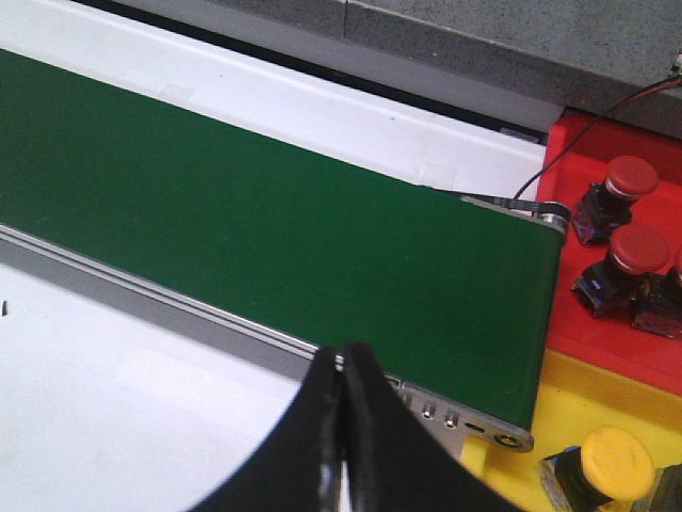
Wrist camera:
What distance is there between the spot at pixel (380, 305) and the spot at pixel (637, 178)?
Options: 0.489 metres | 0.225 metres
0.225 metres
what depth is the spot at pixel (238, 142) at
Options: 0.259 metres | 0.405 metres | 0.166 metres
0.405 metres
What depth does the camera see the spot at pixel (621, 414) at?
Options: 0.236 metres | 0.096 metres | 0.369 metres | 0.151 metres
0.369 metres
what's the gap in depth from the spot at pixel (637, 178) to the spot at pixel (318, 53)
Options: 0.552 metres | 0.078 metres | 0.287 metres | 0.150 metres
0.150 metres
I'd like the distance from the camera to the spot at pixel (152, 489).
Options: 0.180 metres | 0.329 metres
0.329 metres
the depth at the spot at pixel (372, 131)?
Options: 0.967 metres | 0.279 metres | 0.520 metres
0.520 metres
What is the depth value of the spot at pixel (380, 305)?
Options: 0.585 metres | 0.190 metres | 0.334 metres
0.334 metres
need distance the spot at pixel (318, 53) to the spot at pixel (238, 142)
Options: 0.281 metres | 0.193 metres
0.193 metres
